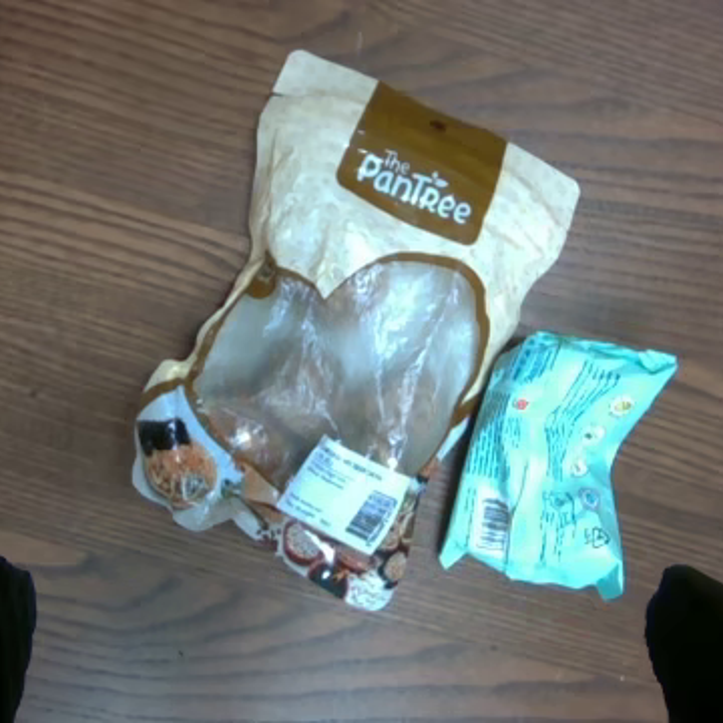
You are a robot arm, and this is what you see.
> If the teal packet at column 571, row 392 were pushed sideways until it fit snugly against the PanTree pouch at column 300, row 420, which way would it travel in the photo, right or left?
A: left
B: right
A
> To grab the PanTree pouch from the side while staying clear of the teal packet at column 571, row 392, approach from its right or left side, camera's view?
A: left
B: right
A
